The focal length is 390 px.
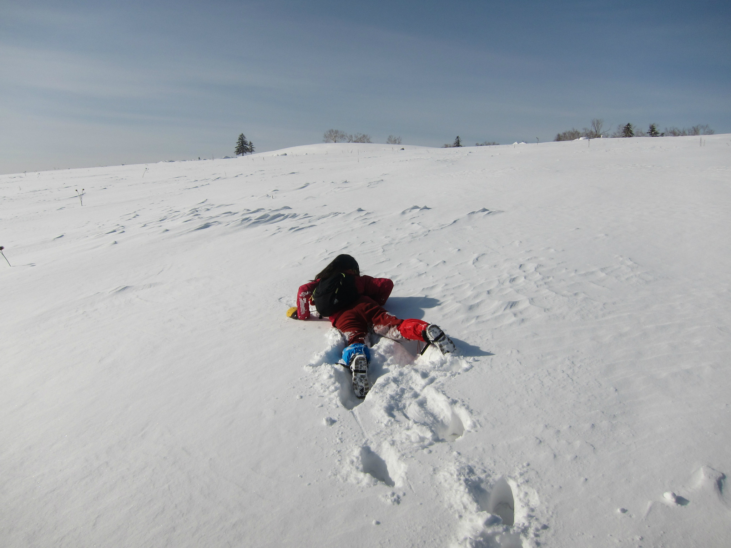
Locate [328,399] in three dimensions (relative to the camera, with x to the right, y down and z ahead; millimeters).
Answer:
(-242, 824, 2529)

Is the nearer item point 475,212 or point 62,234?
point 475,212

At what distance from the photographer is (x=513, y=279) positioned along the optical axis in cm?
398

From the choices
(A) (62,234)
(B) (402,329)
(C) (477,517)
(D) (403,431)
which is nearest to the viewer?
(C) (477,517)

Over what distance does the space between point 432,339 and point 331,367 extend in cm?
76

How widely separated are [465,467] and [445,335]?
3.40 ft

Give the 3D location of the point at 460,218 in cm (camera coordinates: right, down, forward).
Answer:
(156, -90, 633)

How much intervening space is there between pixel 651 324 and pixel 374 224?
432 cm

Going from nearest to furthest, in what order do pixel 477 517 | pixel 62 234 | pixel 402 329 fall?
pixel 477 517, pixel 402 329, pixel 62 234

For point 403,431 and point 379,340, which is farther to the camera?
point 379,340

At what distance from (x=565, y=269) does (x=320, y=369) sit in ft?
9.44

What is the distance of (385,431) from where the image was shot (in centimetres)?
224

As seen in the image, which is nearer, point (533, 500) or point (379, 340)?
point (533, 500)

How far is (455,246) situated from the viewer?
516 cm

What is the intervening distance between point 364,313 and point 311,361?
64 cm

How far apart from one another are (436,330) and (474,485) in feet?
3.68

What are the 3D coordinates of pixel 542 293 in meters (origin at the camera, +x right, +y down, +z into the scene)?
(1.67, 0.18, 3.65)

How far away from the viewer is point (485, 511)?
179 centimetres

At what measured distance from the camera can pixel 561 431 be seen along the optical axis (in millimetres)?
2113

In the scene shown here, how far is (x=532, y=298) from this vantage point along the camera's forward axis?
3.57 meters

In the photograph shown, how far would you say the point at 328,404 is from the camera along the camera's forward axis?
2.48m

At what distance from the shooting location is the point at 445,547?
5.30 feet

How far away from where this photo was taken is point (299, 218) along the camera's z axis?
7.64m
